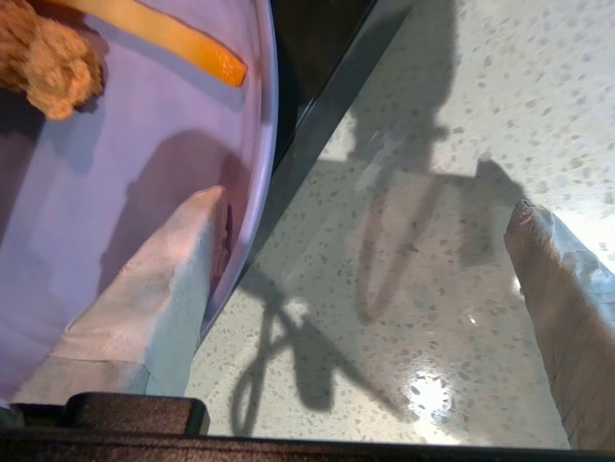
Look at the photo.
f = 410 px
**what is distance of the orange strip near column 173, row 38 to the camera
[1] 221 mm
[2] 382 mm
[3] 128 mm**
3

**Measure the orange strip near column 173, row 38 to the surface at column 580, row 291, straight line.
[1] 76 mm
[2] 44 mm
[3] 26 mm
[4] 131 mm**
4

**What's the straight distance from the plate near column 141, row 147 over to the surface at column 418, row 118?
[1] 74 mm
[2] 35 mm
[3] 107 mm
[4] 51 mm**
3

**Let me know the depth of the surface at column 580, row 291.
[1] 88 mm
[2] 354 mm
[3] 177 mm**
1

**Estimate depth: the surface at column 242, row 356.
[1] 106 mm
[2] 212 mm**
2

